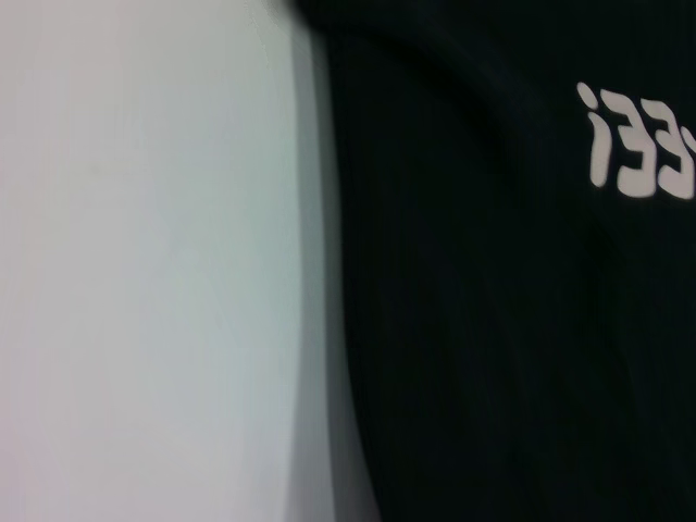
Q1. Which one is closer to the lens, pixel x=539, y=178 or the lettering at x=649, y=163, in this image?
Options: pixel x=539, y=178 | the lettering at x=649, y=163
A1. pixel x=539, y=178

